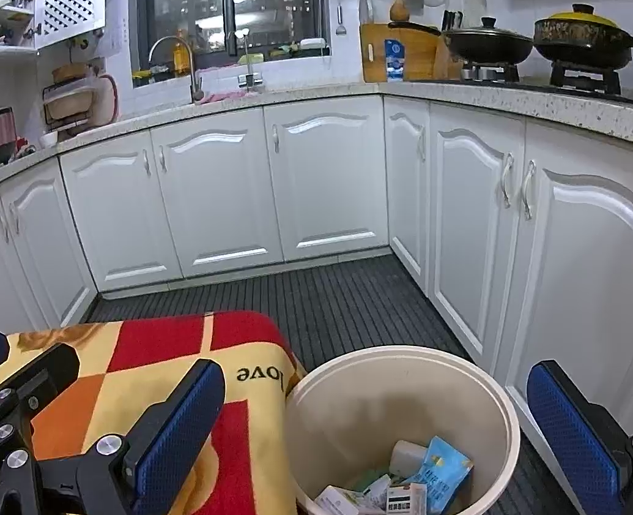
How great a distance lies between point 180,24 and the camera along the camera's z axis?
5.625 feet

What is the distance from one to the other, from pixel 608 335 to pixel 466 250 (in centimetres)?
48.9

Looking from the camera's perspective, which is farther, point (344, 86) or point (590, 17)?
point (344, 86)

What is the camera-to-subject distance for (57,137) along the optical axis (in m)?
1.451

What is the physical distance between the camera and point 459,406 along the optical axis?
0.442 metres

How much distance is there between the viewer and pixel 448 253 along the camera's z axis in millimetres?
1016

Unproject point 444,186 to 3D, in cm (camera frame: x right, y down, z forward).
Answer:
(34.4, -19.3, 96.7)

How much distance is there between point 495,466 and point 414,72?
1.605 metres

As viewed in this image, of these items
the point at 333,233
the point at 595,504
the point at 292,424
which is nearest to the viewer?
the point at 595,504

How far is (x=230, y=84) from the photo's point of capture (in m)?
1.707

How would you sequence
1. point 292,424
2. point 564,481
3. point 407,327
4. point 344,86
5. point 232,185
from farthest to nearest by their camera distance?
point 232,185 > point 344,86 > point 407,327 > point 564,481 > point 292,424

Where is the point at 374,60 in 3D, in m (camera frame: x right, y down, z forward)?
(0.230, -0.859, 1.481)

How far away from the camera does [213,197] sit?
146.5 centimetres

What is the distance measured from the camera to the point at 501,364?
0.779m

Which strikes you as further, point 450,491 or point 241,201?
point 241,201

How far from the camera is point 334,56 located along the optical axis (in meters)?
1.763

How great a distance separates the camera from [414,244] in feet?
4.259

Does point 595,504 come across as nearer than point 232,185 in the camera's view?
Yes

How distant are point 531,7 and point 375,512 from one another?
1614mm

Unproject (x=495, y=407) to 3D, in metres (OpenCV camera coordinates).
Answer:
(0.199, 0.173, 0.373)

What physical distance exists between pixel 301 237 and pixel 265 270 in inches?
8.47

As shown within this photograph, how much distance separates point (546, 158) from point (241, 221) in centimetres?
121.4

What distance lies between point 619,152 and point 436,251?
2.445ft
